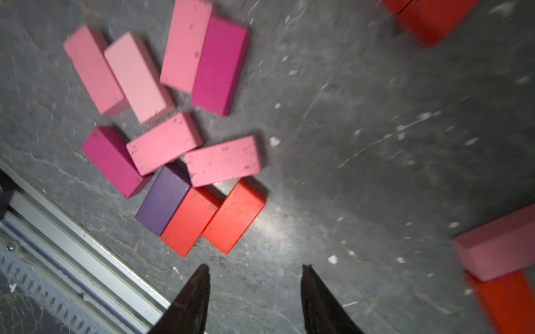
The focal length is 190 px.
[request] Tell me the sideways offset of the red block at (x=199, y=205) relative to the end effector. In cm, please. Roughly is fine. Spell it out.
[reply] left by five centimetres
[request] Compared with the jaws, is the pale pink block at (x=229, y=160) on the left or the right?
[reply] left
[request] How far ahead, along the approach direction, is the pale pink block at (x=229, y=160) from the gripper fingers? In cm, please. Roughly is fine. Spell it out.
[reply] eight centimetres
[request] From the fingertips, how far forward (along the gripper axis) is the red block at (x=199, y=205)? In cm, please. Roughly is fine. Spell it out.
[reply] seven centimetres
